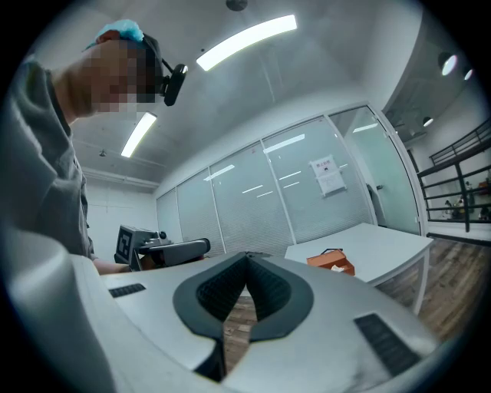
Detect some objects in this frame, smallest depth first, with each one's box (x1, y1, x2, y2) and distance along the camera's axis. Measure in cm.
1. orange tissue box: [307, 249, 355, 276]; 55.3 cm
2. white paper sign: [317, 170, 346, 196]; 129.1 cm
3. white paper sign: [310, 155, 338, 177]; 133.9 cm

